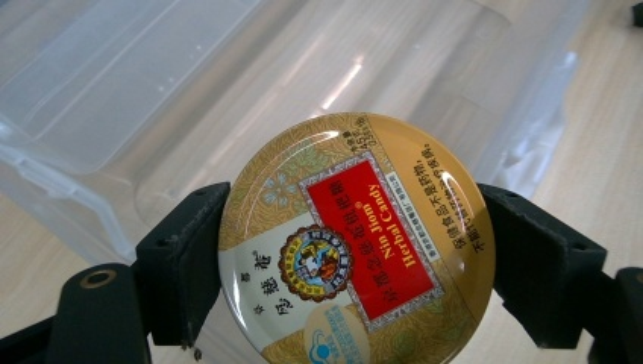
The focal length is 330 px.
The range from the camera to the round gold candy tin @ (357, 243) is eight centimetres.
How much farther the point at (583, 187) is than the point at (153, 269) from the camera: seventeen centimetres.
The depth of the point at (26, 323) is twenty centimetres.
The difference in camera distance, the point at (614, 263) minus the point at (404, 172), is fourteen centimetres.
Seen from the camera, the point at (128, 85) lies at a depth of twenty-six centimetres.
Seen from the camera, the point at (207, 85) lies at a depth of twenty-six centimetres.
